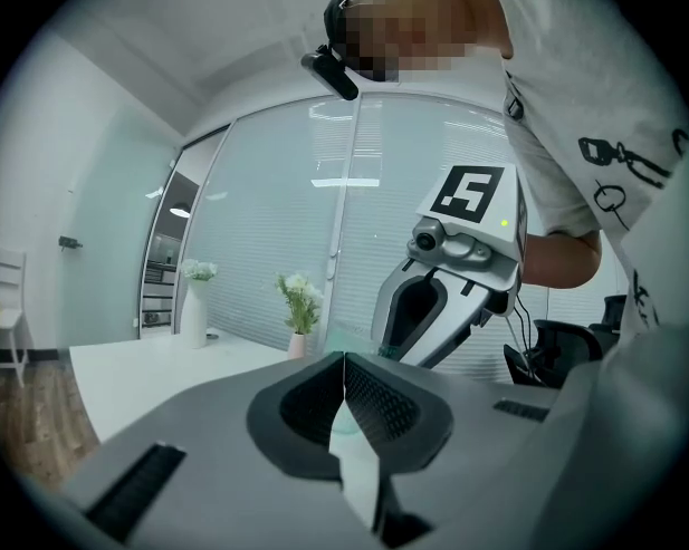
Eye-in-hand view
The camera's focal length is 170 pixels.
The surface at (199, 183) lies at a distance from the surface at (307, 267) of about one thousand forty-three millimetres.
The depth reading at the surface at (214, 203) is eight hundred ten millimetres.
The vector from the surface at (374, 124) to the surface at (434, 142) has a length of three hundred thirty-six millimetres.
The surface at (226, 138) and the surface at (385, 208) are one thousand two hundred sixty-nine millimetres apart.
